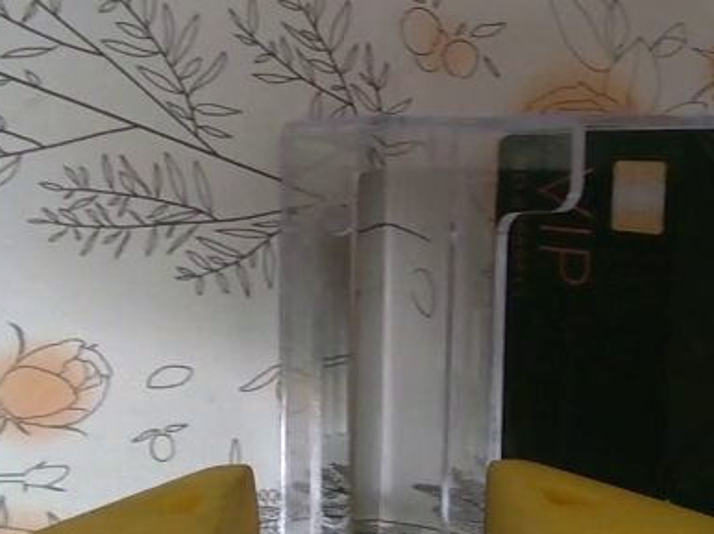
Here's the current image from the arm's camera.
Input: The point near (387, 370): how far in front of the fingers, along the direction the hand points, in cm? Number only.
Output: 5.5
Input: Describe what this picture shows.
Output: Two yellow gripper fingers are near a clear plastic holder with a black VIP card in it, on a white surface printed with flowers and leafy branches.
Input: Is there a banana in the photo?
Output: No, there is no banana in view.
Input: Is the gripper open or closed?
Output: It is open.
